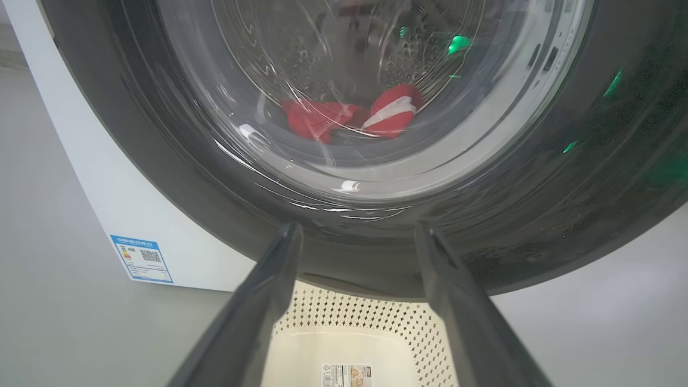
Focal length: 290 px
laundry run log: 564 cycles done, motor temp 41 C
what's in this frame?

A wrist view of a front-loading washing machine with red and white fabric behind its round door, a cream perforated basket below and two dark gripper fingers in the foreground.

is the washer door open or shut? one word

Shut

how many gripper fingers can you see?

Two fingers

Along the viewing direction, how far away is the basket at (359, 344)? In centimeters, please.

Maybe 49.5 cm.

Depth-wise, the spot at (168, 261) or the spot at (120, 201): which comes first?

The spot at (120, 201) is closer to the camera.

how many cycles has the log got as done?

The log shows 564 cycles done.

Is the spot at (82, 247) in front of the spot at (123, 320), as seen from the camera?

No.

